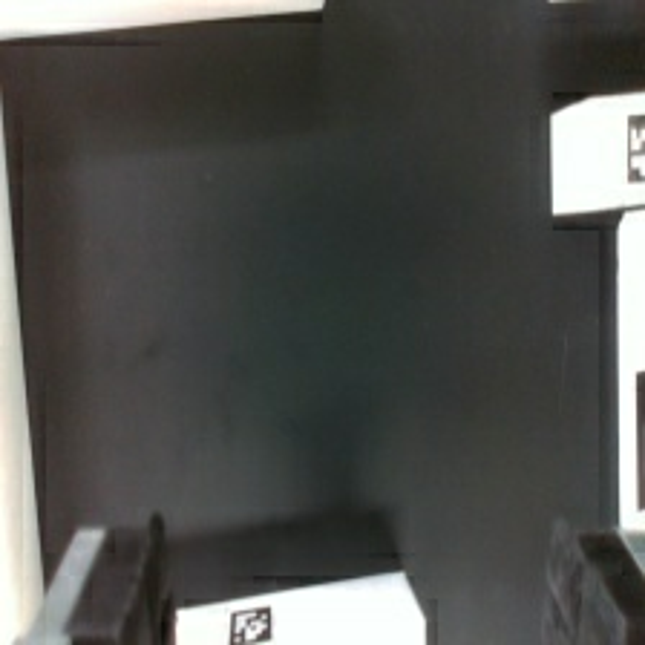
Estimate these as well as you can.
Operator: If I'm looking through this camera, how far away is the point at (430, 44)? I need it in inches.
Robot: around 9.4 inches
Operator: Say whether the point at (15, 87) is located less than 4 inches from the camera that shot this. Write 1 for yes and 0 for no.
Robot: 0
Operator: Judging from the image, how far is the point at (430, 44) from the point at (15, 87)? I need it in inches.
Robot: around 7.9 inches
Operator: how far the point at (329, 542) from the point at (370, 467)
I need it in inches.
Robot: around 1.2 inches
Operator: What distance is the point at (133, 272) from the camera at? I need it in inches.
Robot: around 8.7 inches
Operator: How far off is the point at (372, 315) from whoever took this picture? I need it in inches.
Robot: around 9.4 inches
